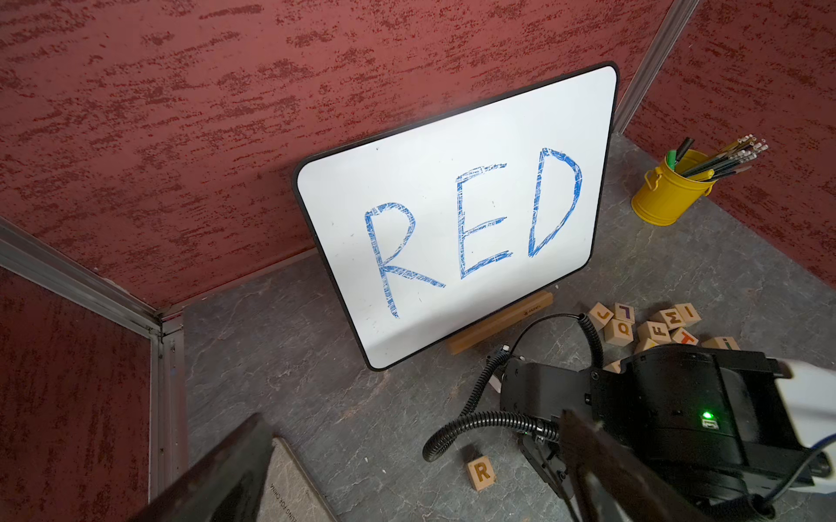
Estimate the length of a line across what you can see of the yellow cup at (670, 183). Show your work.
Real size ≈ 9.8 cm
Edge pixels: (657, 167), (689, 206)
Size in the image = √((689 − 657)² + (206 − 167)²) = 50 px
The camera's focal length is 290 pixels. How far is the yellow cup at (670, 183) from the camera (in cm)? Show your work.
Depth = focal length × real size / size in the image = 290 × 9.8 / 50 = 56.8 cm
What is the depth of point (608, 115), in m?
0.39
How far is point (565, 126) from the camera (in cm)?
37.2
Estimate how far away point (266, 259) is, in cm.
60.6
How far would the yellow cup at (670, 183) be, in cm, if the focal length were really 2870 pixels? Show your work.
Depth = focal length × real size / size in the image = 2870 × 9.8 / 50 = 562.5 cm
